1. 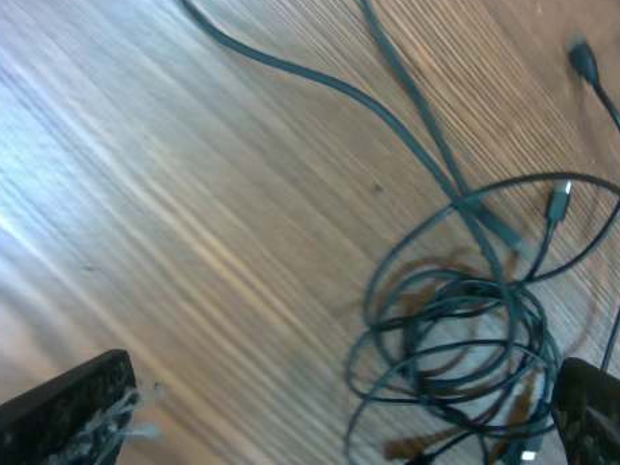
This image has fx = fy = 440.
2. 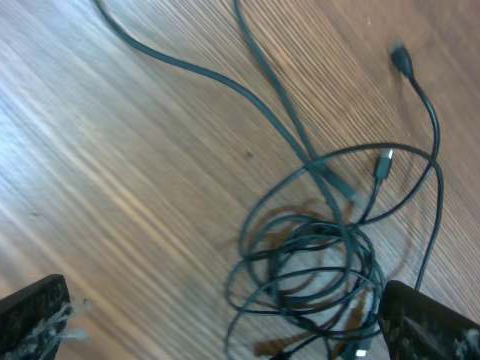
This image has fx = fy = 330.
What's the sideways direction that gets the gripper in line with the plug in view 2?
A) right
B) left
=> A)
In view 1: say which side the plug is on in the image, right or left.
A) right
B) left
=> A)
